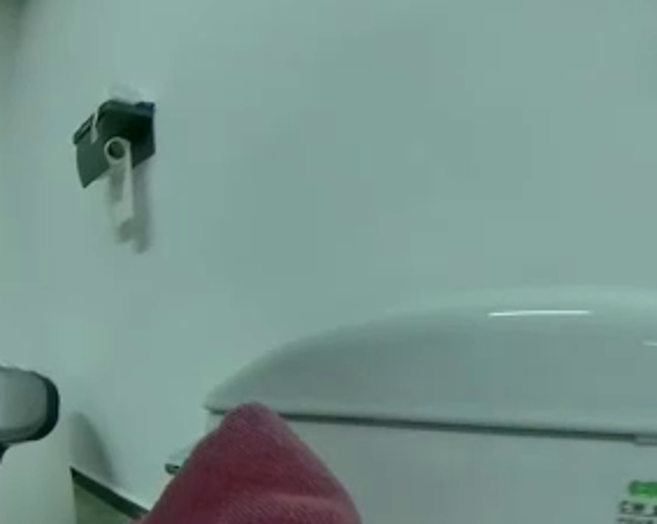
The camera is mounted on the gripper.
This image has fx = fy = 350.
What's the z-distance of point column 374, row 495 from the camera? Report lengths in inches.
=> ~5.6 in
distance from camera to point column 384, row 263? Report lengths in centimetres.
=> ~46.1 cm
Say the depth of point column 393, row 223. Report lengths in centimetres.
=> ~45.6 cm
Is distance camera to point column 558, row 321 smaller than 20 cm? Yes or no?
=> yes
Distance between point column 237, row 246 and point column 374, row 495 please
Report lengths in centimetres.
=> ~50.3 cm
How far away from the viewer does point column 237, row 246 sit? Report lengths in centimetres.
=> ~59.3 cm
